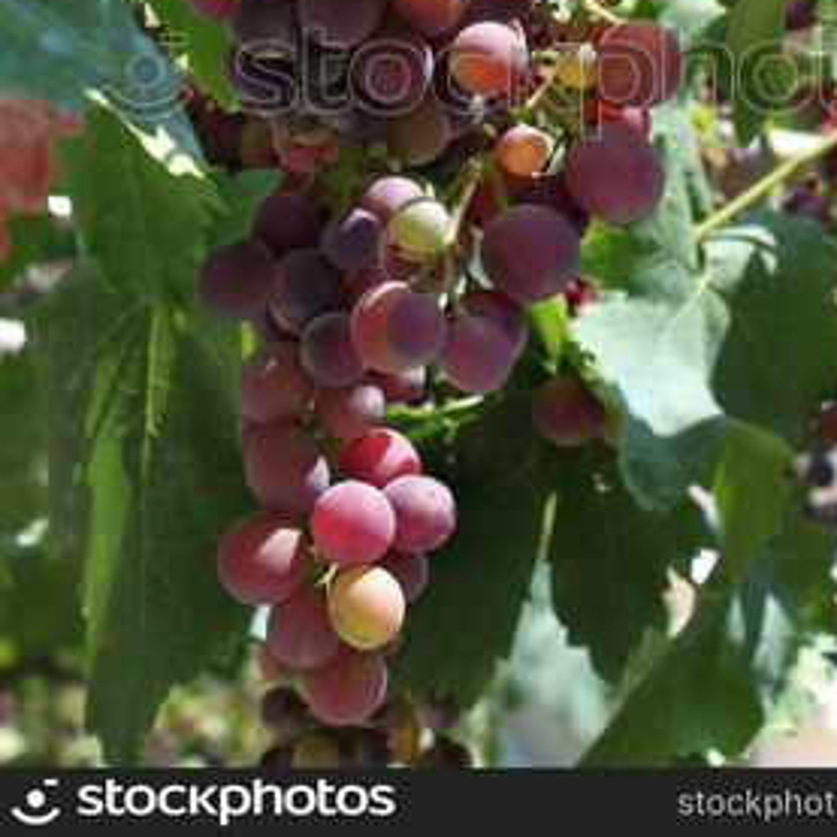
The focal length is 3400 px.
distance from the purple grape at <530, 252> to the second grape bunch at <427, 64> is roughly 1.6in
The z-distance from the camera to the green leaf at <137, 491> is 32.5in.
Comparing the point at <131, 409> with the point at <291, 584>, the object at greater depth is the point at <131, 409>.
